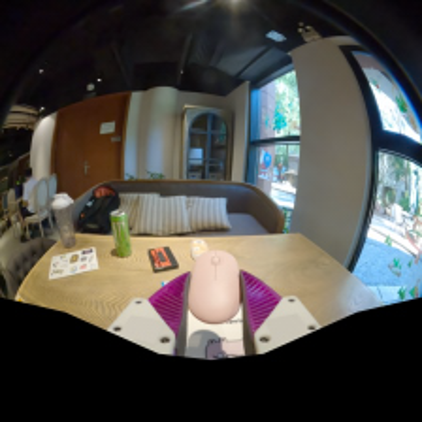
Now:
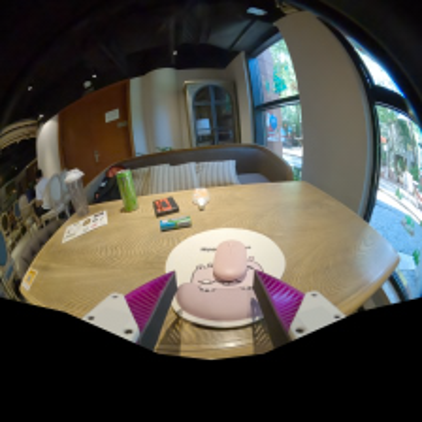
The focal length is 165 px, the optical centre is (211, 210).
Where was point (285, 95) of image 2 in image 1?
[284, 133]
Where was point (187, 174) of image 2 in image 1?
[177, 208]
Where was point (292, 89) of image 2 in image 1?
[293, 128]
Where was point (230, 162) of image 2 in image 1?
[221, 200]
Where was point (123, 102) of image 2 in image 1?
[121, 116]
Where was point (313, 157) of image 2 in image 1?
[306, 202]
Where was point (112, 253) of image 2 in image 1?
[110, 312]
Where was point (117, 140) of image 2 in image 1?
[108, 155]
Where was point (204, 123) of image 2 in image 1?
[197, 152]
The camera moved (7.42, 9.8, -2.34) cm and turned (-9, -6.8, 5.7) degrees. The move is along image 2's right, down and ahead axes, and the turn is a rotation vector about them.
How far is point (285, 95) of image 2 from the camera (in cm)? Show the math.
Match in image 1: (284, 133)
Lens distortion: too large to triangulate
Estimated depth: about 140.3 cm
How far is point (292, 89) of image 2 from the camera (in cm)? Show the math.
Match in image 1: (293, 128)
Lens distortion: too large to triangulate
Estimated depth: about 123.1 cm
